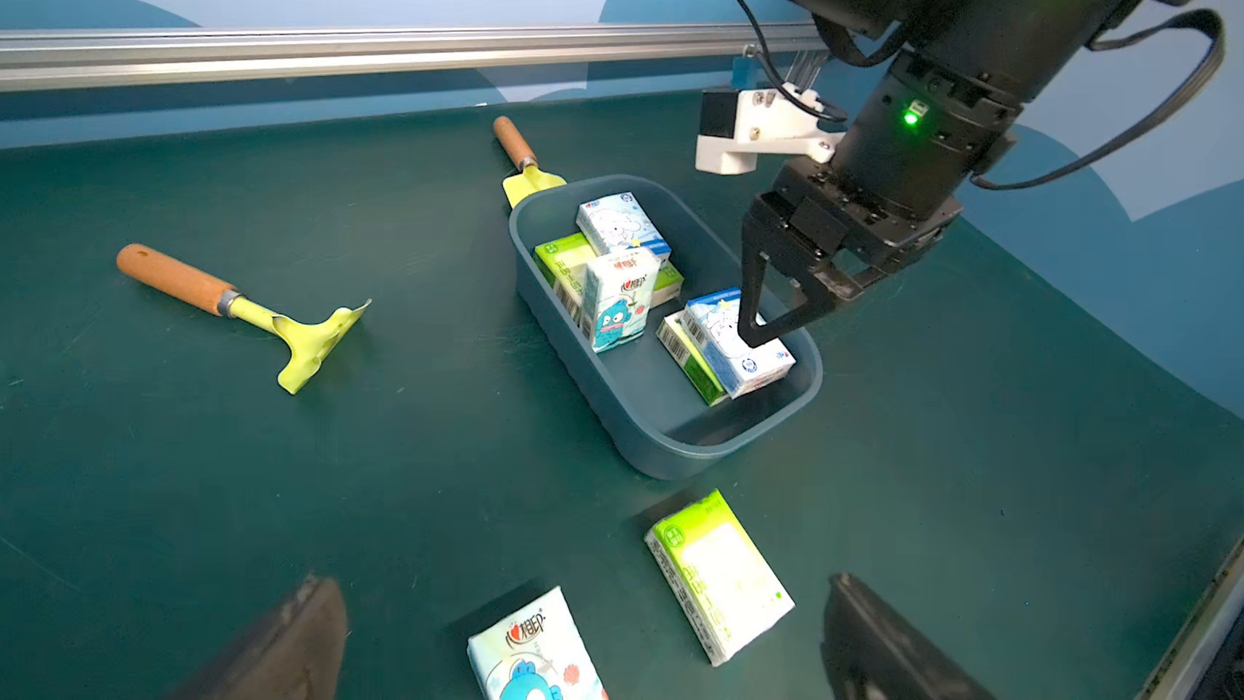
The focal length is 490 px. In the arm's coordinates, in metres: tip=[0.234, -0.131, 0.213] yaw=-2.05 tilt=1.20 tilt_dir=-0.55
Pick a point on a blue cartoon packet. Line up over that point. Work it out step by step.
Blue cartoon packet: at (528, 656)
Going straight down, the gripper lands at: (516, 686)
Gap right in the image ~ 0.005 m
Gap up in the image ~ 0.010 m
Image right, in the arm's axes = (cos(yaw), sin(yaw)) = (cos(-2.05), sin(-2.05)) = (-0.461, -0.887)
Image up, in the arm's axes = (-sin(yaw), cos(yaw)) = (0.887, -0.461)
Move = gap right * image right + gap up * image up = 0.005 * (-0.461, -0.887) + 0.010 * (0.887, -0.461) = (0.007, -0.009) m
New position = tip + move = (0.234, -0.131) + (0.007, -0.009) = (0.241, -0.140) m
Length of the move = sqrt(0.007**2 + (-0.009)**2) = 0.011 m
Lined up before moving (within 0.02 m)? 0.011 < 0.02, so yes
